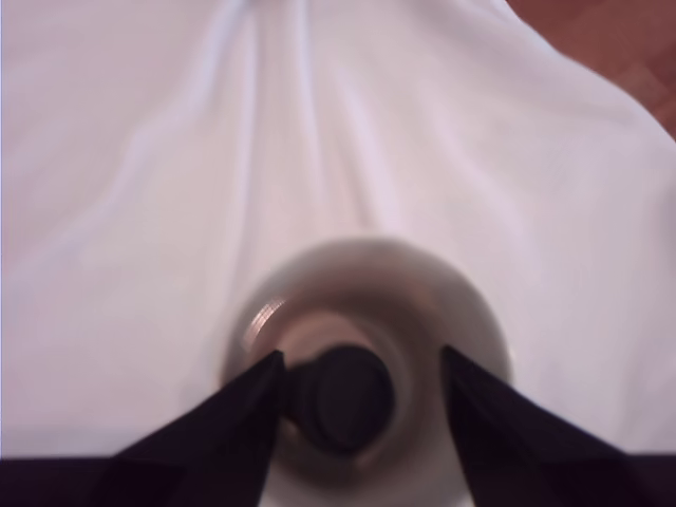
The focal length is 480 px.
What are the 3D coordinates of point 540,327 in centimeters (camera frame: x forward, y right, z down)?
(23.6, 9.8, 3.7)

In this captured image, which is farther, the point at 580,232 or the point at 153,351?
the point at 580,232

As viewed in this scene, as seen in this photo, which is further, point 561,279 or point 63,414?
point 561,279

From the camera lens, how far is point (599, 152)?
0.893 ft

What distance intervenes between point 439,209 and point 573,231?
7.4 cm

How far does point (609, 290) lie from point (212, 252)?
200 millimetres

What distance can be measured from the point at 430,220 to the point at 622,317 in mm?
110

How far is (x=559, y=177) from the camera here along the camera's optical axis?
0.26 meters

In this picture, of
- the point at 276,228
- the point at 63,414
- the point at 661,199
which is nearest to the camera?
the point at 63,414

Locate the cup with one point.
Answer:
[470, 312]

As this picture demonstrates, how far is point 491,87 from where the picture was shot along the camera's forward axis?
27.5 centimetres

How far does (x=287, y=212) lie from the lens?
0.746ft

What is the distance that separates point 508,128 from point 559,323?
0.360 feet

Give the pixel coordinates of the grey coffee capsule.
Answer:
(344,399)

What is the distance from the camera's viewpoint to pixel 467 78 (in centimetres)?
27.4

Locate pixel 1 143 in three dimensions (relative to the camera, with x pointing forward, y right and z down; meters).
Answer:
(0.206, -0.146, -0.047)

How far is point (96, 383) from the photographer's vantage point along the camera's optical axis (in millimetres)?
188

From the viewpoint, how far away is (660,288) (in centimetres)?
25.3

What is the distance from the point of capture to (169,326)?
7.65 inches
